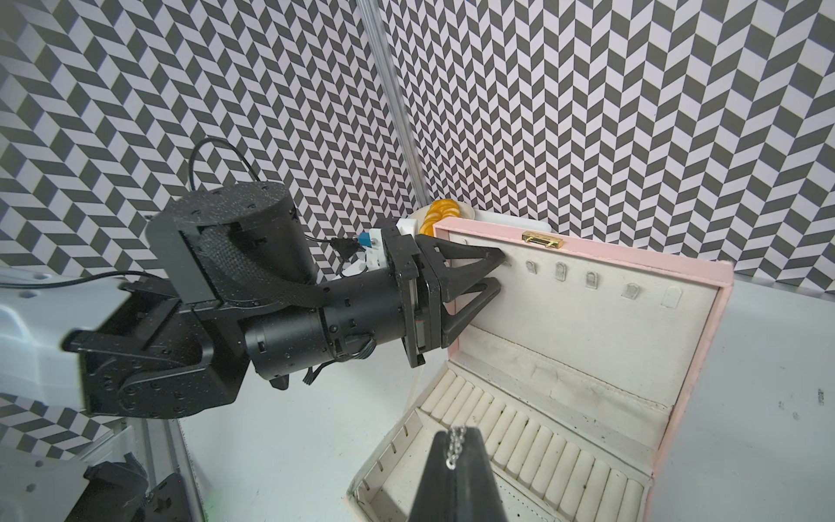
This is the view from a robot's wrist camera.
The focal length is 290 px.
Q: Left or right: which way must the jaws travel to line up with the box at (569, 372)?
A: right
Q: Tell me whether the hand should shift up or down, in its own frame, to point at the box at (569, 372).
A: down
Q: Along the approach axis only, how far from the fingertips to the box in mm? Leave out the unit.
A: 150
